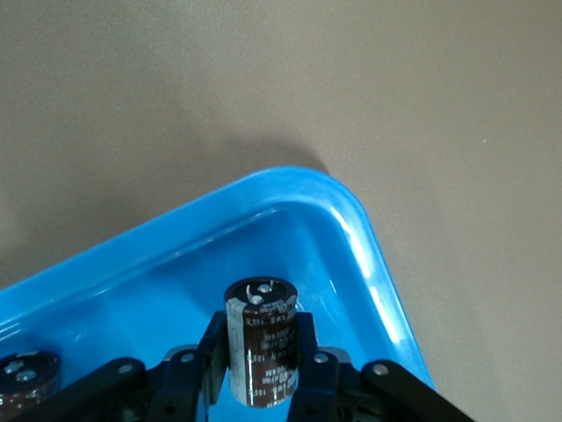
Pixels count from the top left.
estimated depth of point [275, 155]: 16.0 cm
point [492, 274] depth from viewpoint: 18.5 cm
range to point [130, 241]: 13.1 cm
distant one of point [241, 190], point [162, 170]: point [162, 170]
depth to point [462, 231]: 17.7 cm
